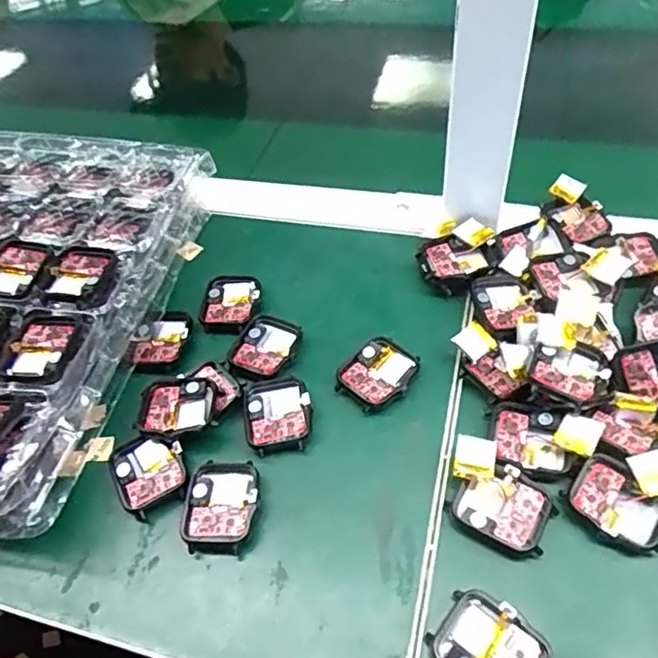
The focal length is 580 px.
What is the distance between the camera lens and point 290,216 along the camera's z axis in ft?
1.493

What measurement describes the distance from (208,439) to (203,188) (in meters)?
0.209

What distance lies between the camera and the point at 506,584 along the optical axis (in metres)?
0.269

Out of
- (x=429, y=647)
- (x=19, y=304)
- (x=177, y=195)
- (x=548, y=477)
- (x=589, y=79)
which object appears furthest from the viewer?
(x=589, y=79)

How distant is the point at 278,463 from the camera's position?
0.319 metres

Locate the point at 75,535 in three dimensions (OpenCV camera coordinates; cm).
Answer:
(-13.5, 11.0, 30.8)

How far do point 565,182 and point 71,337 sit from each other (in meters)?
0.347

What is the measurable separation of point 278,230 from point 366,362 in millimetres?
150

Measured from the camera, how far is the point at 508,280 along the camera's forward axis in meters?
0.368

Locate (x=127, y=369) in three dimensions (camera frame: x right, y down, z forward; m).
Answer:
(-0.125, 0.025, 0.357)

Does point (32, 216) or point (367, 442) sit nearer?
point (367, 442)

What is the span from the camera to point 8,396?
0.295m

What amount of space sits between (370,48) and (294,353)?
120.5 centimetres

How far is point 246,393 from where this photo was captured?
339 mm

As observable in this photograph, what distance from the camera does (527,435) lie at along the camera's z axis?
0.310 m

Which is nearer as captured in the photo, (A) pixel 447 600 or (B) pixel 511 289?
(A) pixel 447 600

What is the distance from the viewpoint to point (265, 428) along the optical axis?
328mm

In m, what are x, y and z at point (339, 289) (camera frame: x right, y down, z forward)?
(0.007, -0.027, 0.398)

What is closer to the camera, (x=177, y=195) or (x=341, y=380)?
(x=341, y=380)

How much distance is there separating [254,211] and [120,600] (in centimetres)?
29.2

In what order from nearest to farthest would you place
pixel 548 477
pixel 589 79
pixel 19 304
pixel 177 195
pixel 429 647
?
1. pixel 429 647
2. pixel 548 477
3. pixel 19 304
4. pixel 177 195
5. pixel 589 79

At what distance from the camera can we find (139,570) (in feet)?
0.956

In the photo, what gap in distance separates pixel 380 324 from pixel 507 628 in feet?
0.604
